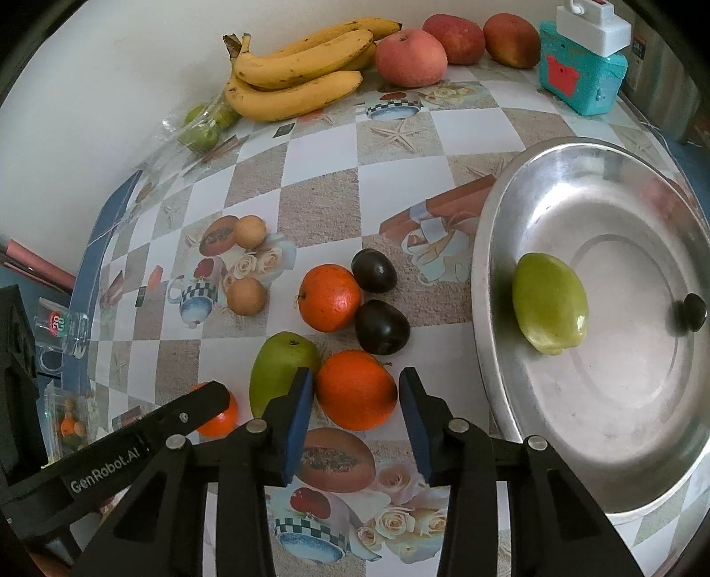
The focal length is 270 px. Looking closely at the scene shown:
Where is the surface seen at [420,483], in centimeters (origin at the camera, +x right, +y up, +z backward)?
(3.5, -9.3, -11.8)

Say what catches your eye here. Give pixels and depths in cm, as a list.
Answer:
- green mango (279, 373): 12.5 cm
- metal tray (493, 248): 11.2 cm

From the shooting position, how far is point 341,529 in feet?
0.390

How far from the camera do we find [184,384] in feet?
0.599

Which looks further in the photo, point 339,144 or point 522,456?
point 339,144

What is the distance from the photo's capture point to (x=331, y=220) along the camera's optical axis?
179 millimetres

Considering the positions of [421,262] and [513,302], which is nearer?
[513,302]

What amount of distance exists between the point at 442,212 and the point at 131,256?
1.222 ft

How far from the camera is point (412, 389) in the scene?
0.098m

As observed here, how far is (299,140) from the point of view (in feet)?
0.712

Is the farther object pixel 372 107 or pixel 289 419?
pixel 372 107

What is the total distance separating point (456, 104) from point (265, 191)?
0.613 feet

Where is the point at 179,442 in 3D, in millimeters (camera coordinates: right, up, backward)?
(-53, -42, -63)

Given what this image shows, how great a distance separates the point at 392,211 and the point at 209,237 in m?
0.165

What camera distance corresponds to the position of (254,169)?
0.740ft

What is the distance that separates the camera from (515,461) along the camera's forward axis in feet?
0.202

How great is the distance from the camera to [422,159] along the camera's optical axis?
172mm

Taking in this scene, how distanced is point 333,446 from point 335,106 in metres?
0.295
